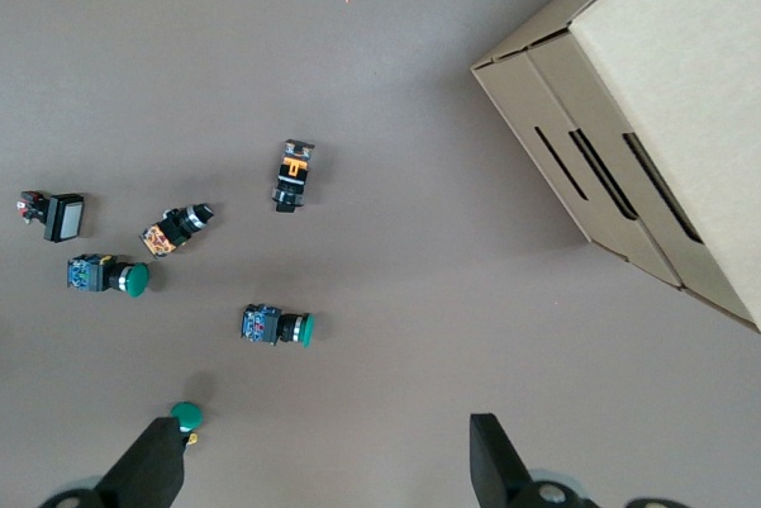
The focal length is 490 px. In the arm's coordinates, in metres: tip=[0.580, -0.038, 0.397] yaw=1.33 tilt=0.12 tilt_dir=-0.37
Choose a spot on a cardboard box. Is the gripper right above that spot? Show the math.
Cardboard box: pixel (627, 89)
Where the gripper would land: (351, 212)
Gap right in the picture ≈ 0.165 m
Gap up in the picture ≈ 0.116 m
Picture right, in the arm's axes = (cos(yaw), sin(yaw)) = (cos(1.33), sin(1.33)) = (0.238, 0.971)
Picture up, in the arm's axes = (-sin(yaw), cos(yaw)) = (-0.971, 0.238)
Move = gap right · picture right + gap up · picture up = 0.165 · (0.238, 0.971) + 0.116 · (-0.971, 0.238) = (-0.073, 0.188) m
Target = tip + move = (0.580, -0.038) + (-0.073, 0.188) = (0.507, 0.150) m
Distance to move = √((-0.073)² + 0.188²) = 0.202 m
Lined up (within 0.02 m)? 0.202 ≥ 0.02, so no
